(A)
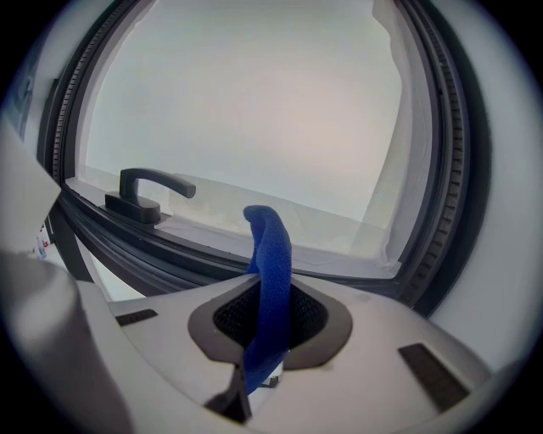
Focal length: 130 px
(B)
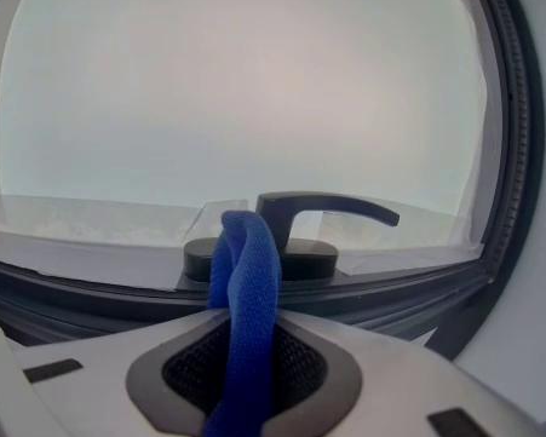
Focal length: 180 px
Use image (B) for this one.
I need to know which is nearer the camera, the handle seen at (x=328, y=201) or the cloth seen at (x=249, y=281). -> The cloth
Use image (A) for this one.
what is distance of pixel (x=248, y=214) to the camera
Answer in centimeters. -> 11 cm
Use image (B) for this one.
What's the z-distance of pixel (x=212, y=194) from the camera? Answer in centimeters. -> 14 cm
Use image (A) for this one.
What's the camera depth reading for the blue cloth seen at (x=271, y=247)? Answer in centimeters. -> 9 cm
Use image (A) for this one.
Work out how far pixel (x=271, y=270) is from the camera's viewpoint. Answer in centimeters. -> 8 cm
